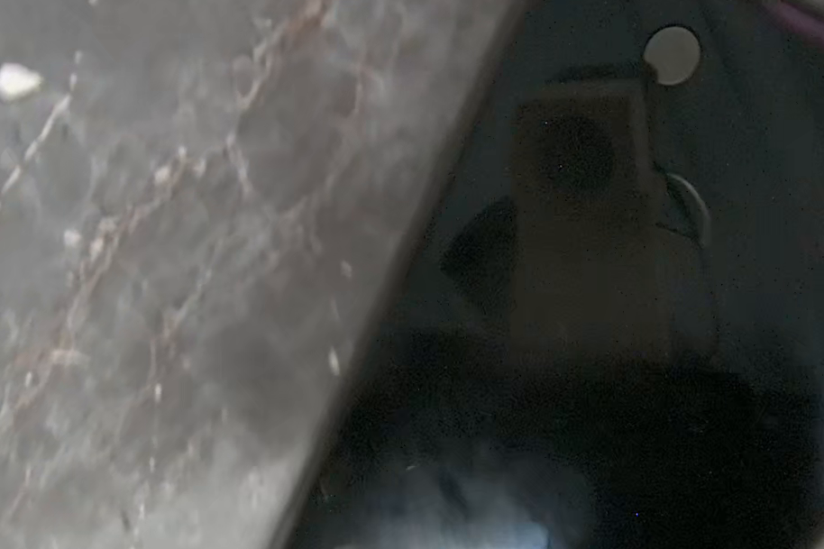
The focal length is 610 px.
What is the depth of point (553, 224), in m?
0.096
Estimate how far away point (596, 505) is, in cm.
10.7
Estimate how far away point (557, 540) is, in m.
0.110
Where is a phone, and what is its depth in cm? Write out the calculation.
Position in the image: (740, 224)
Endpoints: (390, 285), (820, 536)
Size in the image = sqrt((820 - 390)^2 + (536 - 285)^2) = 498 px
Physical size ≈ 8.1 cm
Depth = focal length * physical size / size in the image = 610 * 8.1 / 498 = 9.9 cm
